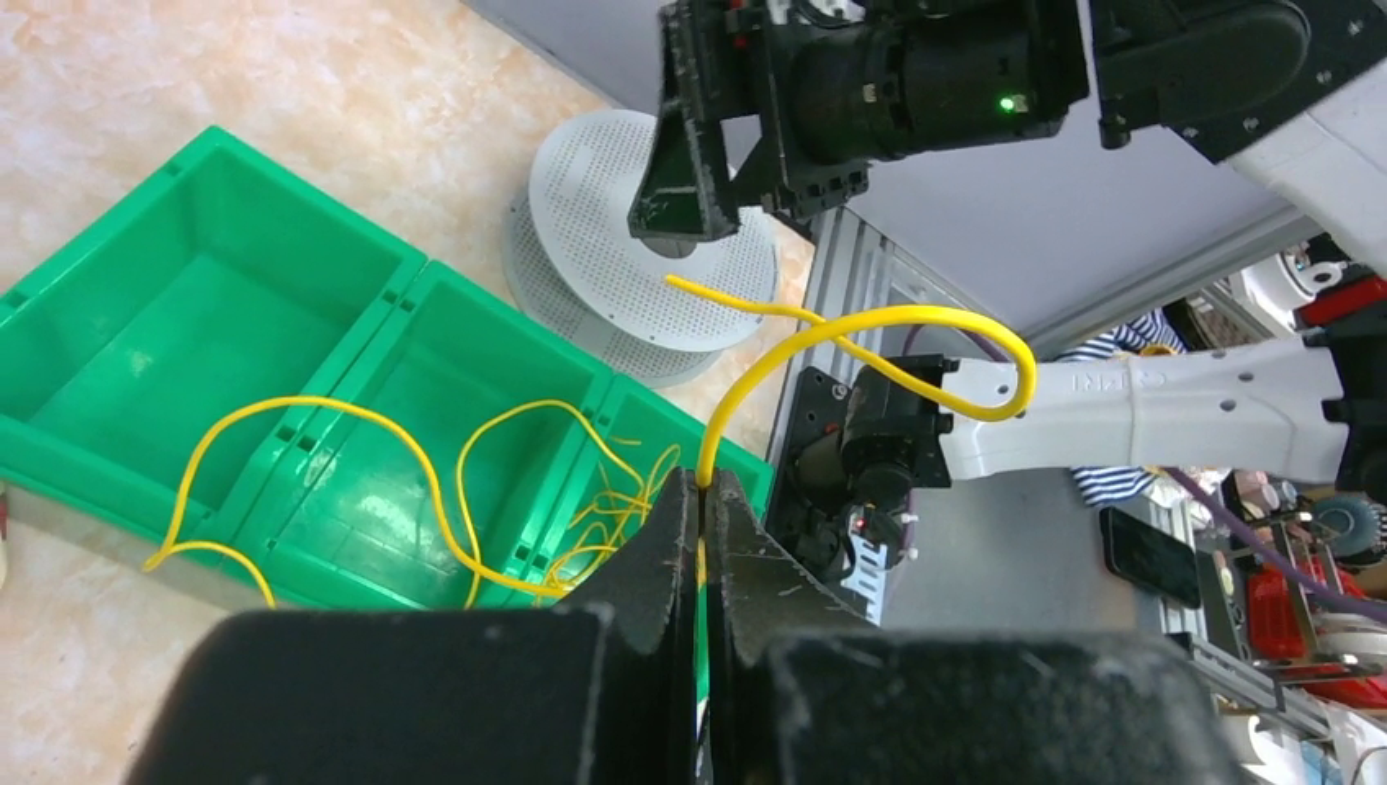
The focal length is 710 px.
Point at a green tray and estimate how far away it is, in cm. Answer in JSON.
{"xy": [205, 309], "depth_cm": 39.0}
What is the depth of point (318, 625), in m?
0.038
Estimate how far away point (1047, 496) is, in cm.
72.8
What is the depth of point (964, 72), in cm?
26.2
